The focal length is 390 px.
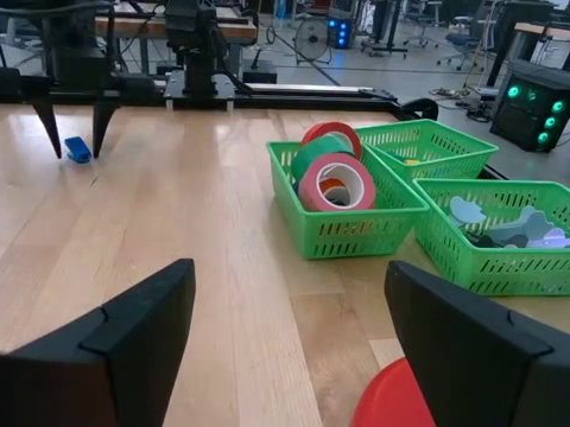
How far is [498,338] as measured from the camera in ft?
0.22

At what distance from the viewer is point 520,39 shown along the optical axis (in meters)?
3.05

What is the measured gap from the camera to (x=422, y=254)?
14.61 inches

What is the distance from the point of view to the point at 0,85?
1.261 ft

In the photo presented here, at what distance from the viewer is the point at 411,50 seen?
4.20 meters

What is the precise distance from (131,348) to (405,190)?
325mm

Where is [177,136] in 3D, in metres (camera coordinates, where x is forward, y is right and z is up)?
(0.562, -0.160, 0.114)

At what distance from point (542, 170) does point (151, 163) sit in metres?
2.64

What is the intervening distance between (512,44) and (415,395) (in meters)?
3.75

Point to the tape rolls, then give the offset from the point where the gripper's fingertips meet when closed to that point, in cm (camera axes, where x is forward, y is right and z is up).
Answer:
[337,184], offset (24.1, 4.4, 4.5)

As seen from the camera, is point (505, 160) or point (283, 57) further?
point (283, 57)

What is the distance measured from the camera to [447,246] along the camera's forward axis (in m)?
0.33

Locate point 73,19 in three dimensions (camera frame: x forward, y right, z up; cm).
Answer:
(40.4, -23.3, 21.3)

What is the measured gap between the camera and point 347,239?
1.098 ft

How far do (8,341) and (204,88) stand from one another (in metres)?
0.54

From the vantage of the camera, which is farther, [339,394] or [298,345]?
[298,345]

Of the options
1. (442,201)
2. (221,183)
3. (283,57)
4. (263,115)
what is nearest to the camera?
(442,201)

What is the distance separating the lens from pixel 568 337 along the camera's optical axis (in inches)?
2.64
